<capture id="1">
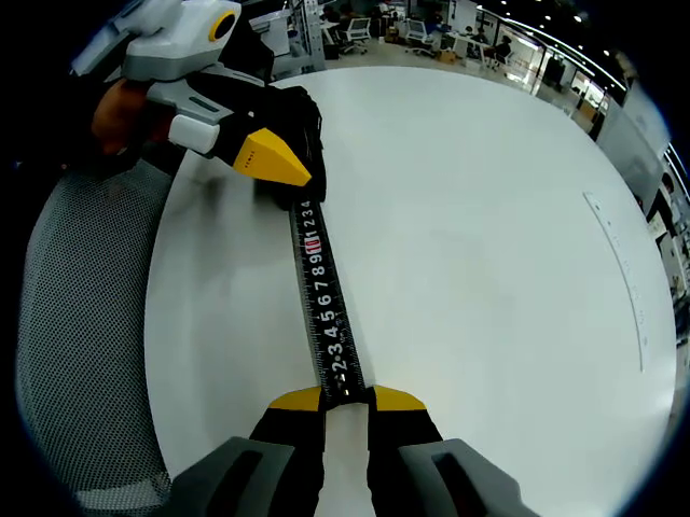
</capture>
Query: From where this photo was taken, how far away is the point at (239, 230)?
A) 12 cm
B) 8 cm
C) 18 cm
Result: C)
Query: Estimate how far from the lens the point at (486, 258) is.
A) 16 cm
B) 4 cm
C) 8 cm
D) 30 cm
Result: A)
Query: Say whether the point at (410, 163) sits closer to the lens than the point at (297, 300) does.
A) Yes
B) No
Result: B)
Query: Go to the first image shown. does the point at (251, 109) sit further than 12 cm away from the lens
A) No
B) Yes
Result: B)
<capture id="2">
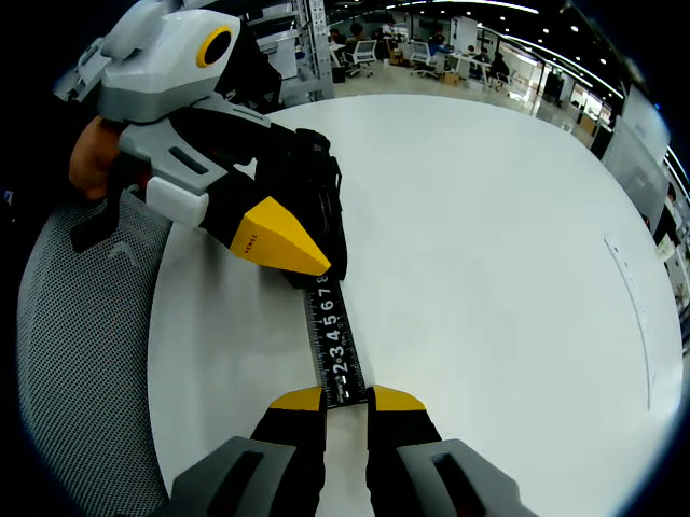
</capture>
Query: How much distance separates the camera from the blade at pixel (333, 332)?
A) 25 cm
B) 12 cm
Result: B)
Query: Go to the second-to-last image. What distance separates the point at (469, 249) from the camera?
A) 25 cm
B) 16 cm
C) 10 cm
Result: B)
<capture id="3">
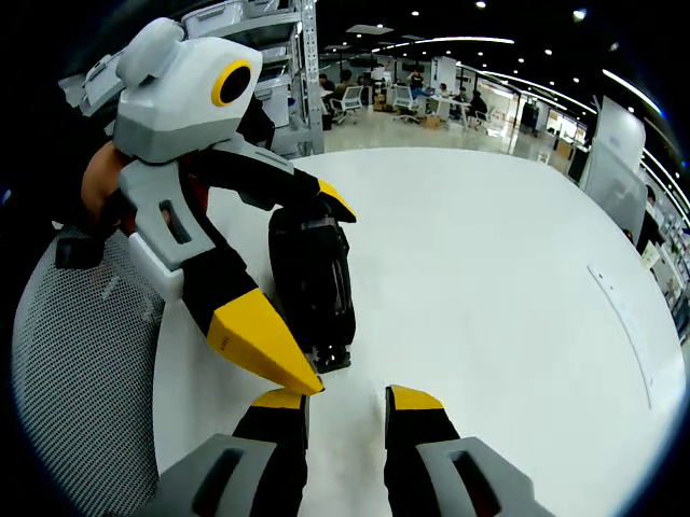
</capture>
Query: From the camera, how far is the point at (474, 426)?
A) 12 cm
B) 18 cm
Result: A)
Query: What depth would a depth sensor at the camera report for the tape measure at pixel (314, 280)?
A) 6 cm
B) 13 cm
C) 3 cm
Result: B)
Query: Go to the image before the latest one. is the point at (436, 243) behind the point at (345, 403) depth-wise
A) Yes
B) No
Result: A)
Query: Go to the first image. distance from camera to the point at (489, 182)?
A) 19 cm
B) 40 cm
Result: A)
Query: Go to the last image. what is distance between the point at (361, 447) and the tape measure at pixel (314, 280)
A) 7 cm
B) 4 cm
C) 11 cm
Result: C)
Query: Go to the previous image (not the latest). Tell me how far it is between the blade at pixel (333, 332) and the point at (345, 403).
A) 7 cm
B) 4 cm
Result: B)
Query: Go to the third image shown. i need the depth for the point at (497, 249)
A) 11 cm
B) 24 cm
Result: B)
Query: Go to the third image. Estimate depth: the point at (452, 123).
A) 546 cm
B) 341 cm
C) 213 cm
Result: B)
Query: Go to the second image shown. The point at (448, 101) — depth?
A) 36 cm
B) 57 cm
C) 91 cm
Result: A)
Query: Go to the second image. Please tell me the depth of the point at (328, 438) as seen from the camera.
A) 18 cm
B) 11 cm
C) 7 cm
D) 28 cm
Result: B)
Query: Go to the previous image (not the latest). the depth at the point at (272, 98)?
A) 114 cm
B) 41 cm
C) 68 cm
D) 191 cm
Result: C)
